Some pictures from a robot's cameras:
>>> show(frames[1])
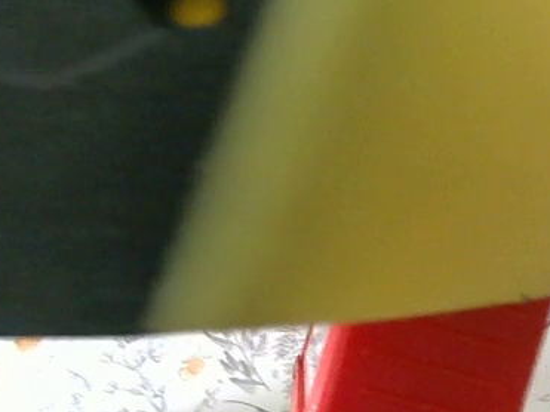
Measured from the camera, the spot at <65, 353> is 0.41 meters away.
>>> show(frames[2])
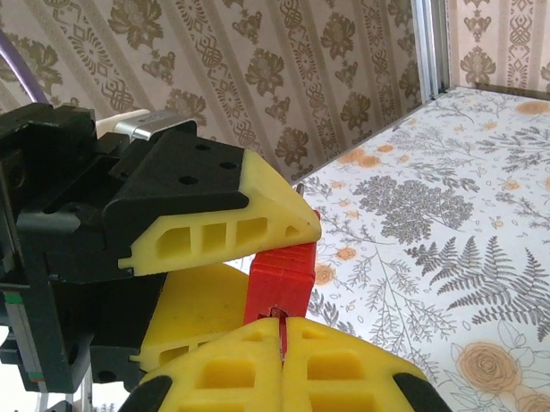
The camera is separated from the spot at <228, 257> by 0.11 meters.
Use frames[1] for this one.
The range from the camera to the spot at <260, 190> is 0.03 meters.
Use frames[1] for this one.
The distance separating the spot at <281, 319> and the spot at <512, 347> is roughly 0.03 meters.
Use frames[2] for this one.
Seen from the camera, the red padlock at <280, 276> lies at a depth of 0.11 meters.
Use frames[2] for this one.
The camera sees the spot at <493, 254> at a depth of 0.34 meters.
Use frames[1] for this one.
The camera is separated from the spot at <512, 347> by 0.05 meters.
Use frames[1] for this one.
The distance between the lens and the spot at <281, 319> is 0.03 meters.
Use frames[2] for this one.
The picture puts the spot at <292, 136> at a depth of 0.61 meters.
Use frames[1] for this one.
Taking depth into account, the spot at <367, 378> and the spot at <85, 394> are 0.38 meters apart.
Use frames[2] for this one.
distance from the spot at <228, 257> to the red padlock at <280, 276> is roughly 0.02 meters
